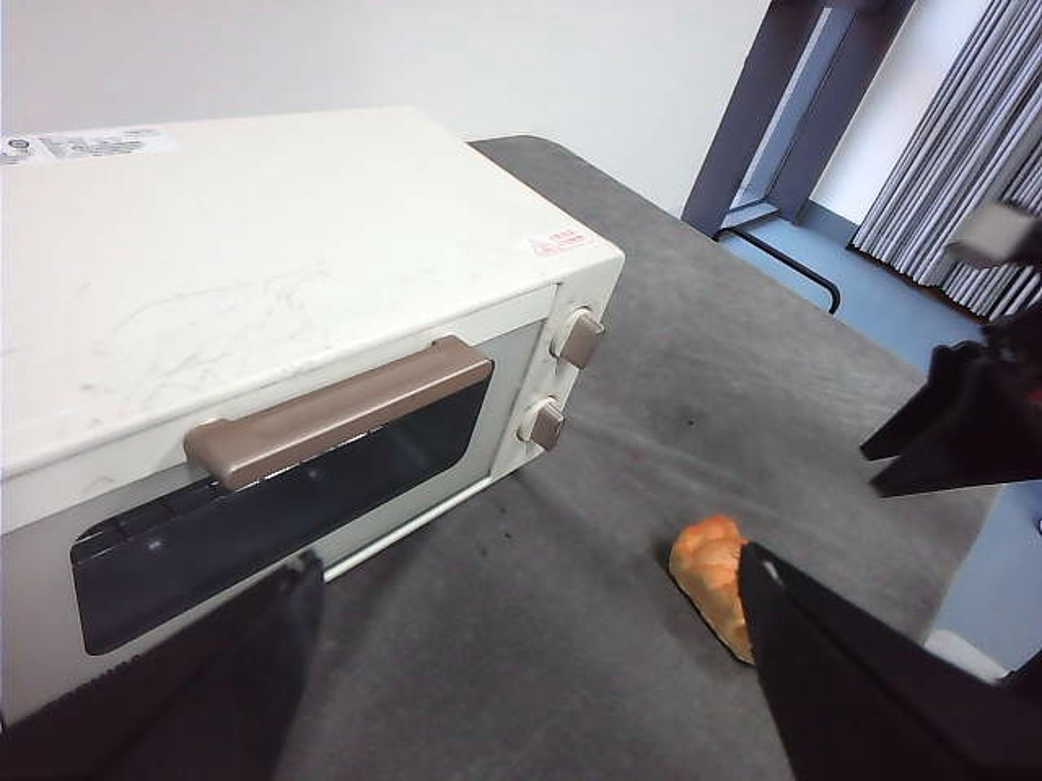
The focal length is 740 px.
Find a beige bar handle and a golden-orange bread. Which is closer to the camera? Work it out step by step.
Beige bar handle: pixel (240, 451), depth ≈ 26.6 cm
Golden-orange bread: pixel (707, 549), depth ≈ 52.9 cm
Compare the depths: 26.6 < 52.9
Answer: beige bar handle
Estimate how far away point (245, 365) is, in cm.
28.2
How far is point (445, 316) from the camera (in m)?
0.349
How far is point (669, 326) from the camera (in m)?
0.831
